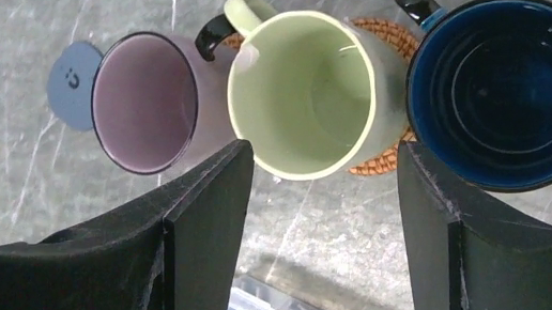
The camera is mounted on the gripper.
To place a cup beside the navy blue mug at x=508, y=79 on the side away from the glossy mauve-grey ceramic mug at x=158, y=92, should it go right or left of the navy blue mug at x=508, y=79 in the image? Right.
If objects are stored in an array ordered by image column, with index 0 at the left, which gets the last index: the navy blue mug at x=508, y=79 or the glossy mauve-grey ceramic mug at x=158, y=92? The navy blue mug.
